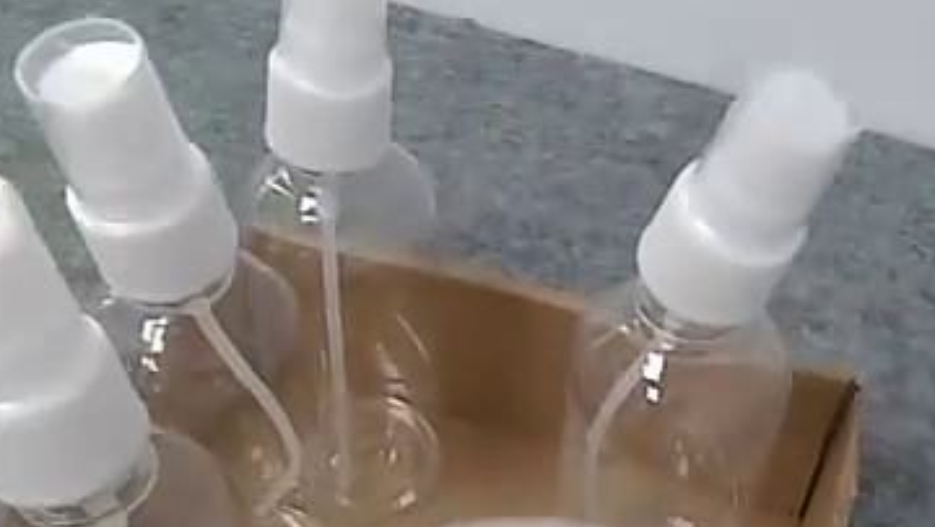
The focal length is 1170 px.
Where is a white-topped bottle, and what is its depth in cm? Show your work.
Pixel: (338, 198)
Opposite edges: (271, 241), (436, 203)
Span in the image = √((436 - 271)² + (241 - 203)²) = 169 px
True span ≈ 3.4 cm
Distance = focal length × true span / span in the image = 1170 × 3.4 / 169 = 23.5 cm
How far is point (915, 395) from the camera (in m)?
0.335
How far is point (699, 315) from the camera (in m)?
0.186
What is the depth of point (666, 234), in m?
0.183
